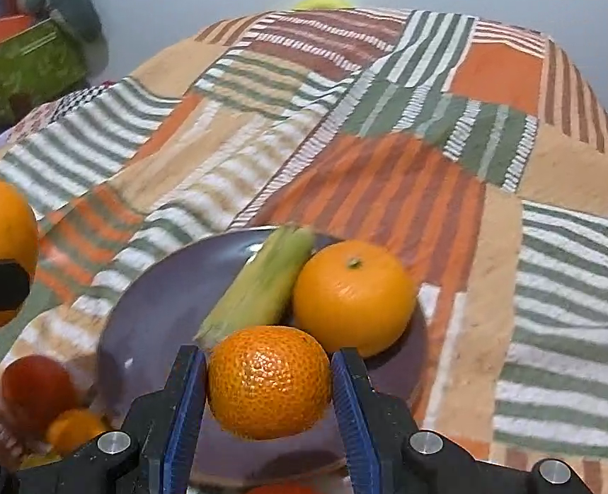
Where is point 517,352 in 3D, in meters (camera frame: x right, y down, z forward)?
(0.128, 0.062, 0.233)

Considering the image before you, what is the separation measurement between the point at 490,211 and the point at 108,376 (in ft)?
0.997

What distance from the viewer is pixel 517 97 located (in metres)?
0.474

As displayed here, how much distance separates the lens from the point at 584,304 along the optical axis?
0.263m

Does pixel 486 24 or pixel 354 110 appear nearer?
pixel 354 110

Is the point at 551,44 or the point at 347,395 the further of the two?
the point at 551,44

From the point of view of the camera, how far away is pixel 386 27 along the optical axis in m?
0.582

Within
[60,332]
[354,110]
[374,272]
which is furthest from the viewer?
[354,110]

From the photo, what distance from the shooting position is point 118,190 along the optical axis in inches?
14.62

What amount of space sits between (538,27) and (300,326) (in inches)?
51.24

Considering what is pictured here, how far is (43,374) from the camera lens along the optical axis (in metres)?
0.197

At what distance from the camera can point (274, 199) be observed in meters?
0.353

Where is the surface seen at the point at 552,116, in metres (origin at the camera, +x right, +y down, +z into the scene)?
(0.305, -0.158, 0.455)

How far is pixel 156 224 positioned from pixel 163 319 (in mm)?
90

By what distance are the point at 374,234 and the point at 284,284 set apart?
0.330 ft

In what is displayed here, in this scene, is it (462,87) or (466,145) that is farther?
(462,87)

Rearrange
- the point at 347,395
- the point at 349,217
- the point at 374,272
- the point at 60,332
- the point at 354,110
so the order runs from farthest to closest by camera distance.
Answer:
1. the point at 354,110
2. the point at 349,217
3. the point at 60,332
4. the point at 374,272
5. the point at 347,395

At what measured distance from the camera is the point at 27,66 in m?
1.200

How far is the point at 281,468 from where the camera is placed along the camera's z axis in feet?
0.591

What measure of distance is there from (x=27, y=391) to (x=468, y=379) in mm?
246

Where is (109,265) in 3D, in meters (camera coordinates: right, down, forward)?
(-0.148, 0.013, 0.310)

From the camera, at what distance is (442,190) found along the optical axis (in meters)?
0.367
